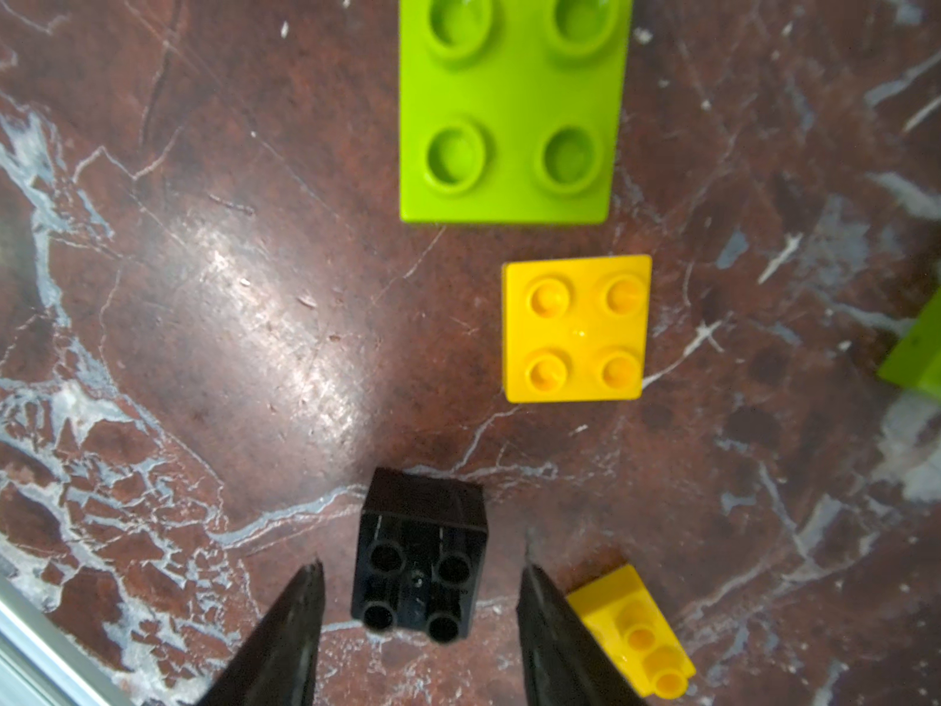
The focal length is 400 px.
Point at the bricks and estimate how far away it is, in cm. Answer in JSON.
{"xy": [574, 326], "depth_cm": 9.3}
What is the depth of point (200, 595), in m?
0.130
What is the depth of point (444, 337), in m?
0.105
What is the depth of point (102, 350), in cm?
11.3
